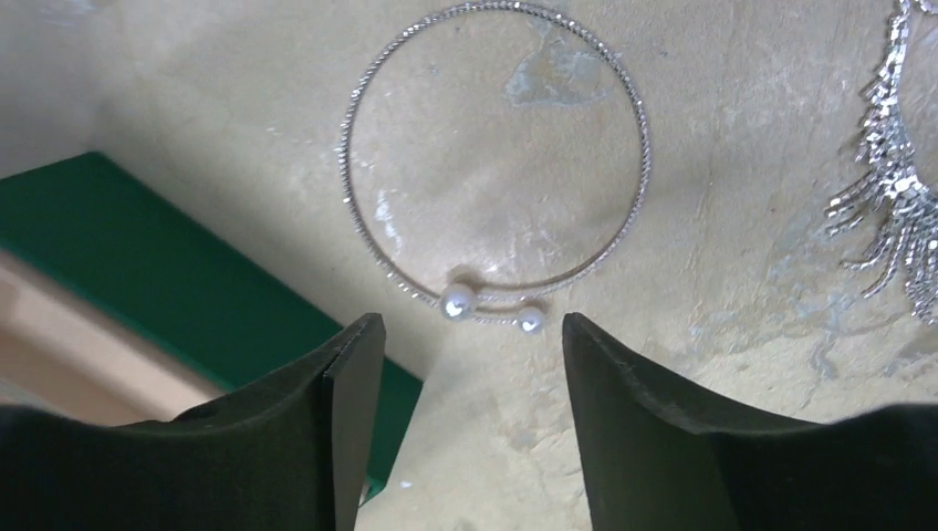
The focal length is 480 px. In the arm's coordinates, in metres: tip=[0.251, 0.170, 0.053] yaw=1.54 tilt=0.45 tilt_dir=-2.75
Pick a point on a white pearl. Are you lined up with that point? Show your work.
White pearl: at (457, 299)
Spot straight below the gripper: (496, 258)
Offset right in the image ≈ -0.014 m
Offset up in the image ≈ -0.014 m
Image right, in the arm's axes = (cos(yaw), sin(yaw)) = (cos(1.54), sin(1.54)) = (0.031, 1.000)
Image up, in the arm's axes = (-sin(yaw), cos(yaw)) = (-1.000, 0.031)
Move = offset right * image right + offset up * image up = -0.014 * (0.031, 1.000) + (-0.014) * (-1.000, 0.031) = (0.014, -0.014) m
New position = tip + move = (0.251, 0.170) + (0.014, -0.014) = (0.265, 0.156) m
Distance to move = sqrt(0.014^2 + (-0.014)^2) = 0.01980 m
Lined up (within 0.02 m)? 0.01980 < 0.02, so yes
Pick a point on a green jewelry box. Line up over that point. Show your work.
Green jewelry box: at (92, 229)
Spot straight below the gripper: (496, 258)
Offset right in the image ≈ -0.142 m
Offset up in the image ≈ 0.018 m
Image right, in the arm's axes = (cos(yaw), sin(yaw)) = (cos(1.54), sin(1.54)) = (0.031, 1.000)
Image up, in the arm's axes = (-sin(yaw), cos(yaw)) = (-1.000, 0.031)
Move = offset right * image right + offset up * image up = -0.142 * (0.031, 1.000) + 0.018 * (-1.000, 0.031) = (-0.022, -0.141) m
New position = tip + move = (0.251, 0.170) + (-0.022, -0.141) = (0.229, 0.029) m
Distance to move = sqrt((-0.022)^2 + (-0.141)^2) = 0.143 m
Lined up to begin with (within 0.02 m)? 0.143 >= 0.02, so no
